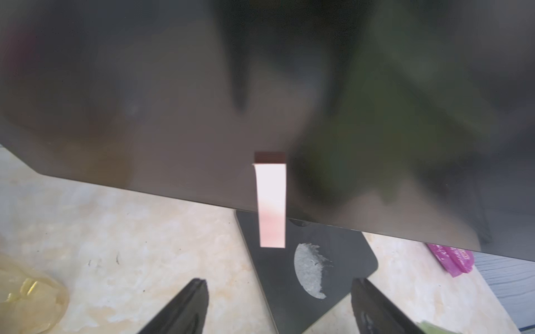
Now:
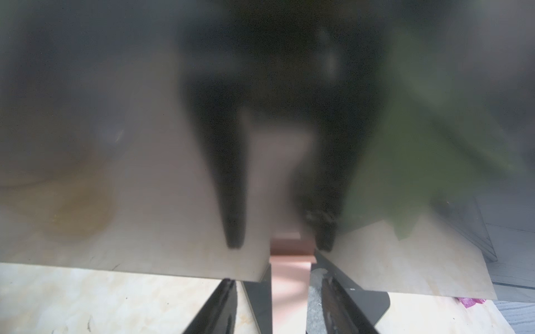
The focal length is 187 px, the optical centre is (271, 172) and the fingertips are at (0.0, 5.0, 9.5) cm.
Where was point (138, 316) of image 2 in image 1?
[156, 256]
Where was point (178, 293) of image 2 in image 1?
[188, 242]
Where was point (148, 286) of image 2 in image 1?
[163, 235]
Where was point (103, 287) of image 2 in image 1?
[127, 232]
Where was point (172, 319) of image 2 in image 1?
[184, 261]
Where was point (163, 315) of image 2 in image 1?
[176, 257]
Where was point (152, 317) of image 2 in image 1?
[167, 258]
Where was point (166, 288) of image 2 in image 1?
[178, 237]
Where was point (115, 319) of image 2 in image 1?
[138, 257]
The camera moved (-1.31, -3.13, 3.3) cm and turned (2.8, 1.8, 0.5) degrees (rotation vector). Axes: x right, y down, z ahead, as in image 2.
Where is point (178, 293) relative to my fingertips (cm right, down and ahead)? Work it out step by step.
Match in image 1: (188, 242)
Lens distortion: small
Corrected for the turn = (188, 242) rotated by (-2.8, -1.8, -0.5) degrees = (180, 255)
Parallax in y = 255 - 293 = -38 px
Pixels from centre = 255 - 172 = 83 px
Depth = (focal length * move down - pixels from centre * move ahead) / parallax = (187 * (-3.13) - 83 * 3.3) / (-38) = (-585.31 - 273.9) / (-38) = -859.21 / (-38) = 22.6 cm
Right of the camera ≈ -11.3 cm
Down from the camera ≈ 13.6 cm
From the fingertips = (right, down, depth) - fingertips = (-11.3, 13.6, 22.6) - (0.0, 5.0, 9.5) = (-11.3, 8.6, 13.1) cm
Between the fingers? no
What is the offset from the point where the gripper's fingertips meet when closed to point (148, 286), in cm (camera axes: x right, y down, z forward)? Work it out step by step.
Match in image 1: (163, 235)
Lens distortion: small
Corrected for the turn = (163, 235) rotated by (-2.8, -1.8, -0.5) degrees = (154, 248)
Parallax in y = 248 - 286 = -38 px
Pixels from centre = 248 - 172 = 76 px
Depth = (focal length * move down - pixels from centre * move ahead) / parallax = (187 * (-3.13) - 76 * 3.3) / (-38) = (-585.31 - 250.8) / (-38) = -836.11 / (-38) = 22.0 cm
Right of the camera ≈ -14.6 cm
Down from the camera ≈ 12.5 cm
From the fingertips = (right, down, depth) - fingertips = (-14.6, 12.5, 22.0) - (0.0, 5.0, 9.5) = (-14.6, 7.5, 12.5) cm
Between the fingers? no
